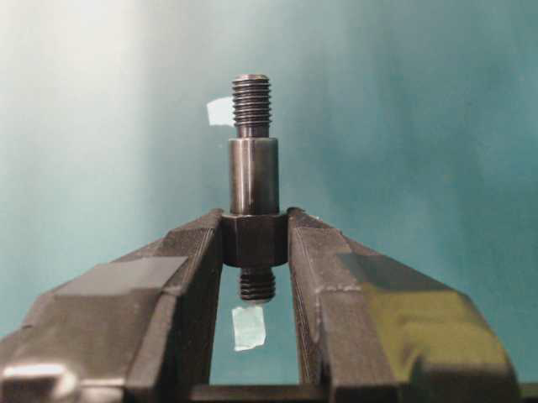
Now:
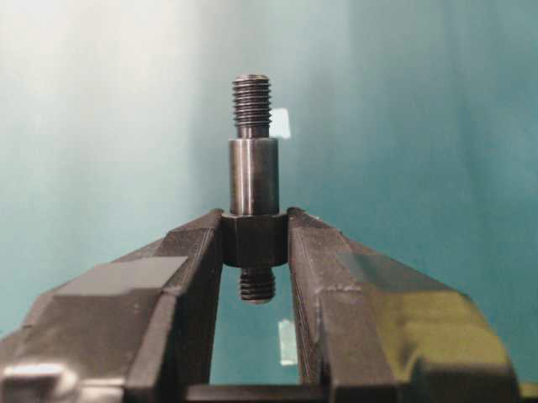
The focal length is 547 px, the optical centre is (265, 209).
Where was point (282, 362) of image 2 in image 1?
[238, 348]
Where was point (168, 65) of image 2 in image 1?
[111, 59]
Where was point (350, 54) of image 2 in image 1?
[293, 37]
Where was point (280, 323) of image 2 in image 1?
[234, 310]
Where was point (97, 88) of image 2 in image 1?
[41, 87]
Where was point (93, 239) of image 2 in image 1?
[45, 239]
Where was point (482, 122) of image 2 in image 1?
[427, 97]
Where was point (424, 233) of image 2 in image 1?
[372, 212]
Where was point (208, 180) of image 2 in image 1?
[156, 172]
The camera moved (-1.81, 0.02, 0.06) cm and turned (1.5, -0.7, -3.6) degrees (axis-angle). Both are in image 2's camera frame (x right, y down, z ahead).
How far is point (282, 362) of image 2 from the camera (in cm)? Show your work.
Match in image 1: (238, 348)
Lens distortion: small
With the camera's turn undone = (238, 348) rotated by (-1.5, 0.7, 3.6) degrees = (235, 361)
Disparity in x = 235 − 282 = -47 px
Pixels from centre = 235 − 265 = -30 px
Depth = (focal length × move right − pixels from centre × move ahead) / disparity = (547 × (-1.81) − (-30) × 0.06) / (-47) = (-990.07 − (-1.8)) / (-47) = -988.27 / (-47) = 21.0 cm
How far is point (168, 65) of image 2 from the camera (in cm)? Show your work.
Match in image 1: (111, 59)
Lens distortion: small
With the camera's turn undone = (111, 59) rotated by (-1.5, 0.7, 3.6) degrees = (128, 66)
Disparity in x = 128 − 168 = -40 px
Pixels from centre = 128 − 265 = -137 px
Depth = (focal length × move right − pixels from centre × move ahead) / disparity = (547 × (-1.81) − (-137) × 0.06) / (-40) = (-990.07 − (-8.22)) / (-40) = -981.85 / (-40) = 24.5 cm
